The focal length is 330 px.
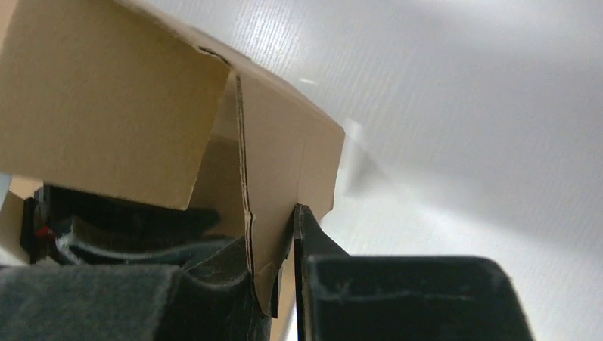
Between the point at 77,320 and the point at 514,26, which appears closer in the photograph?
the point at 77,320

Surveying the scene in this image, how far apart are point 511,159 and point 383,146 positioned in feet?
0.29

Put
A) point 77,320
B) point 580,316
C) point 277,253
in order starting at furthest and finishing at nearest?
point 580,316, point 277,253, point 77,320

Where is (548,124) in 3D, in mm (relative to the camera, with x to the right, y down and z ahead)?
(171, -32, 224)

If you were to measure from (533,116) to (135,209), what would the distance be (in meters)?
0.29

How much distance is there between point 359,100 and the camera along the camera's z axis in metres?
0.26

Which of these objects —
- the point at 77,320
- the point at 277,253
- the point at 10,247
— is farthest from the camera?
the point at 10,247

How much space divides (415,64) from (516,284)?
6.88 inches

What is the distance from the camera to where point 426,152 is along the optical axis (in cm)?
24.6

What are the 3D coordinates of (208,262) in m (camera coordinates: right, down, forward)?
(-0.023, 0.023, 0.082)

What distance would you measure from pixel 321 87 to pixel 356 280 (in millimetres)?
248

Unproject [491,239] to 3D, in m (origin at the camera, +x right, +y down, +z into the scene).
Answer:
(0.136, 0.049, 0.233)

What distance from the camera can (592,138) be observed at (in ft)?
0.71

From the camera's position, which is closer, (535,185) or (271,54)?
(535,185)

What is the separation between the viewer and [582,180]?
0.717ft

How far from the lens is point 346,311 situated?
30 mm

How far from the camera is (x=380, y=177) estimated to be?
25.5 centimetres

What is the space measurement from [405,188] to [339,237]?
0.06 metres

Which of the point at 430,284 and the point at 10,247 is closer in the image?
the point at 430,284

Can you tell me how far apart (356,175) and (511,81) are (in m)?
0.13

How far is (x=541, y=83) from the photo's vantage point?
226 millimetres

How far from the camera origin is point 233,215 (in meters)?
0.27

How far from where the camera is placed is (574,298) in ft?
0.72
